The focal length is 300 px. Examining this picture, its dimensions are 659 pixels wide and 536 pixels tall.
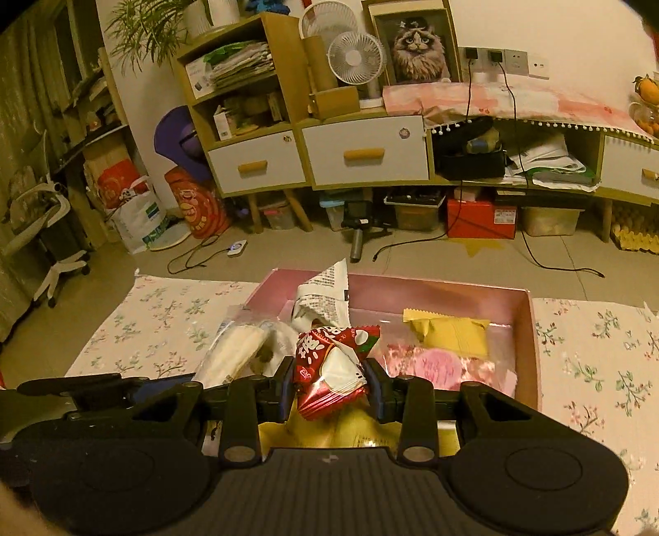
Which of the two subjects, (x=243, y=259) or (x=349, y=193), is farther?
(x=243, y=259)

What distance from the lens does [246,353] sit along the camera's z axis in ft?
0.674

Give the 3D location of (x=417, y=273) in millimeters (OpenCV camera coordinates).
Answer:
(241, -48, 827)

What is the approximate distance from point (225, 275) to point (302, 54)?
31.47 inches

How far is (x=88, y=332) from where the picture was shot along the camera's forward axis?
40.36 inches

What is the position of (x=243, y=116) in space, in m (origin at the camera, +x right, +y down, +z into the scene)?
(-0.321, -0.635, 0.955)

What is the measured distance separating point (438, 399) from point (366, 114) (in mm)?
839

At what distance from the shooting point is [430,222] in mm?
938

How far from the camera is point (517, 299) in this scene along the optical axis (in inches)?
8.85

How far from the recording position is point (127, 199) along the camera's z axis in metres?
1.230

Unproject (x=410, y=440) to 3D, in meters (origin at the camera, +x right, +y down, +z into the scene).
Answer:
(0.018, 0.034, 0.061)

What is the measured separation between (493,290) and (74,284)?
85.58 inches

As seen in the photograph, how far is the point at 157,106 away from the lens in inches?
45.93

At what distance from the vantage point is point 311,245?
3.410ft

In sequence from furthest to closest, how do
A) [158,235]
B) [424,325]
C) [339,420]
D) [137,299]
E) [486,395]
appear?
[158,235]
[137,299]
[424,325]
[339,420]
[486,395]

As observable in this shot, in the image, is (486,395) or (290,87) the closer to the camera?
(486,395)

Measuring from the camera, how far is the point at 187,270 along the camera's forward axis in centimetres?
112.8

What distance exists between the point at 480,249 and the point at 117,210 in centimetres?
159.1

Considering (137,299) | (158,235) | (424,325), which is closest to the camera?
(424,325)

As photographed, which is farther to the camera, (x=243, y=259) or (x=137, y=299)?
(x=243, y=259)

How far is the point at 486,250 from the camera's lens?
2.720 ft

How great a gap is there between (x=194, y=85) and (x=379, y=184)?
744 mm

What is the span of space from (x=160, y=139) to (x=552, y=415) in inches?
52.12
